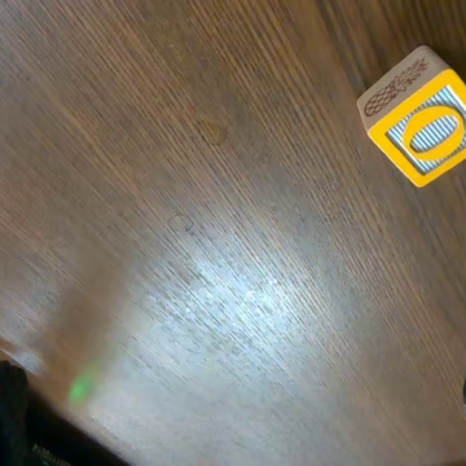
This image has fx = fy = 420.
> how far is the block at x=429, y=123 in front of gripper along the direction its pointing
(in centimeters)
about 6.4 cm
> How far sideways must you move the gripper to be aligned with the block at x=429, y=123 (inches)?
right: 2.5 in
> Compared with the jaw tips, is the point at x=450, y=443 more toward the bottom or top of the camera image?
bottom
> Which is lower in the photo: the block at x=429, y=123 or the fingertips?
the fingertips
